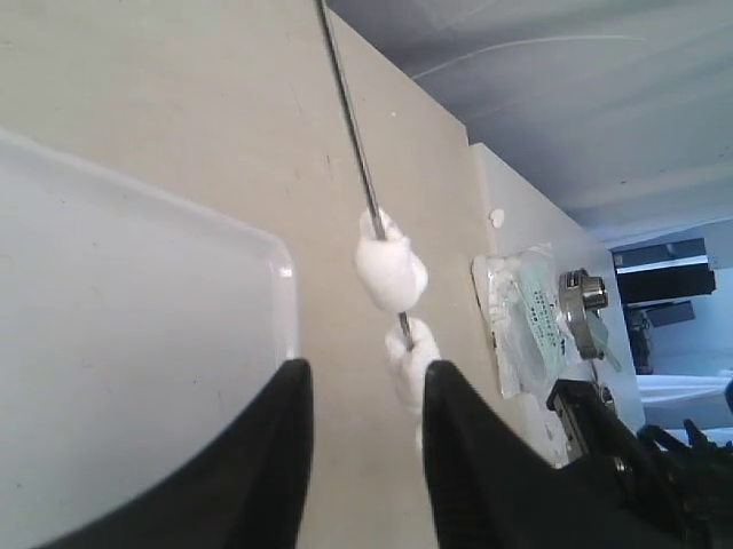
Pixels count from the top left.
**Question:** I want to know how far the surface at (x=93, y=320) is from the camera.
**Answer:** Roughly 28.7 cm.

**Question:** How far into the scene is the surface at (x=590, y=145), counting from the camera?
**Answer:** Roughly 132.9 cm.

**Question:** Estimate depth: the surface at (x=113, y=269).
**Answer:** Roughly 30.3 cm.

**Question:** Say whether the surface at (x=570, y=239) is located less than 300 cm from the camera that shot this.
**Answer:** Yes.

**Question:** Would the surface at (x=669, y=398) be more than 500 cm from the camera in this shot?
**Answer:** No.

